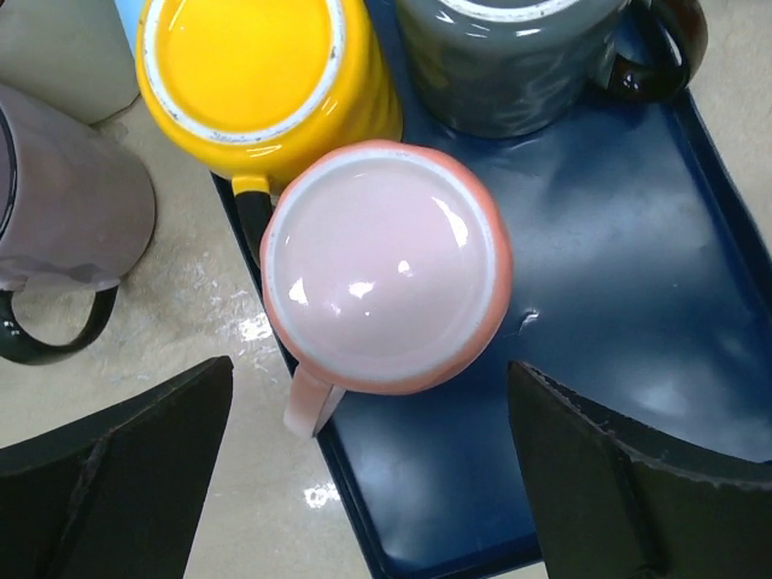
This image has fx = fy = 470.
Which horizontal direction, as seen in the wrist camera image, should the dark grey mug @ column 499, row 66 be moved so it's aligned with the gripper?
Left.
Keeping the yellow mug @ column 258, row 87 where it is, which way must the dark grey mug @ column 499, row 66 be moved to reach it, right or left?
Left.
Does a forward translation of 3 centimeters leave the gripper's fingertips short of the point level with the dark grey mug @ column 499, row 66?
Yes.
